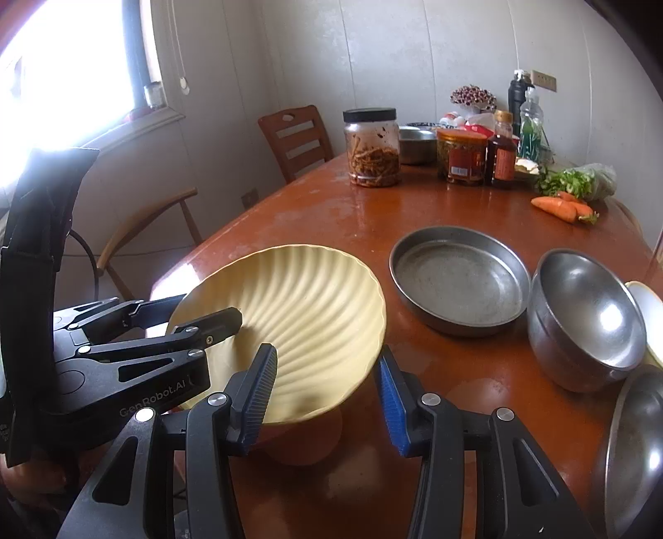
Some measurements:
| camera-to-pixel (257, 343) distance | 16.4 cm. |
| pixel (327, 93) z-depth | 105.4 cm. |
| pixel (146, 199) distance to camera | 76.0 cm. |
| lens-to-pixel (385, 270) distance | 25.0 cm. |
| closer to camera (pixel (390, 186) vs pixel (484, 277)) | Pixel (484, 277). |
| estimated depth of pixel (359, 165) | 40.5 cm. |
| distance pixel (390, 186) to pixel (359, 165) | 6.6 cm. |
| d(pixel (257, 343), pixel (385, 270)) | 14.5 cm. |
